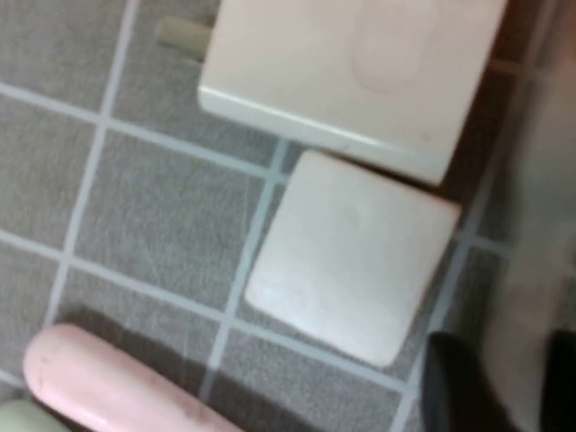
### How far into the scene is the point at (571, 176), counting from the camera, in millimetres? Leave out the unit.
130

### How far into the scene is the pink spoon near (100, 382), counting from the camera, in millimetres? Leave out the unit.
143

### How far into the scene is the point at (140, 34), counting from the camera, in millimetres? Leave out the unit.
146

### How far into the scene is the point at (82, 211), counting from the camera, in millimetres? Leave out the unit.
158

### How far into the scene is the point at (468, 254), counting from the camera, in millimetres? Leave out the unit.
136

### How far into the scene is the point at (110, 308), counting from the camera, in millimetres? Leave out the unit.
157

